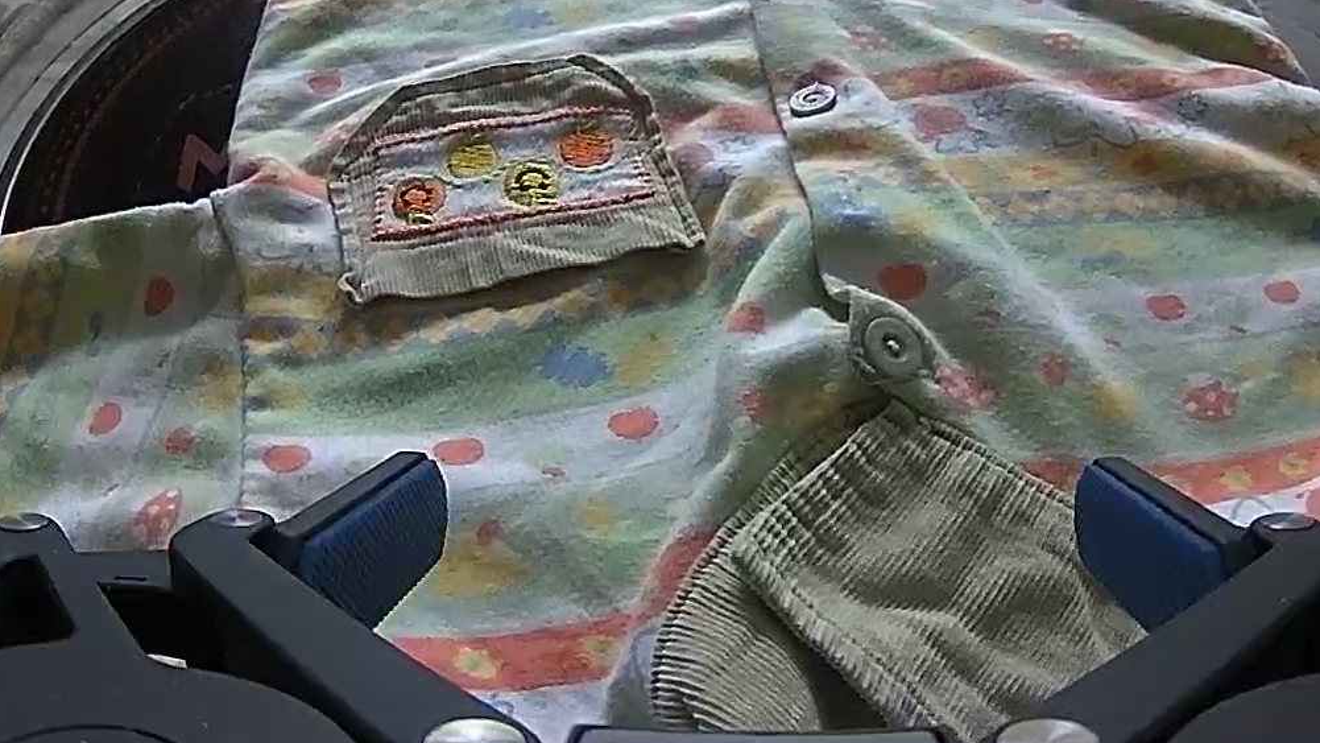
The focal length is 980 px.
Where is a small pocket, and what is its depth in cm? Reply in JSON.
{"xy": [488, 176], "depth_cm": 23.5}
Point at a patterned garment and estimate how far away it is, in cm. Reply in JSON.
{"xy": [758, 223], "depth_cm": 21.8}
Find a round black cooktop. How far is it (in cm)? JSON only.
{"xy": [144, 116], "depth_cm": 24.6}
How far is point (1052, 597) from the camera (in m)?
0.161
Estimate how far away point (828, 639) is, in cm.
14.1
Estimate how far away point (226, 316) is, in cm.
19.6
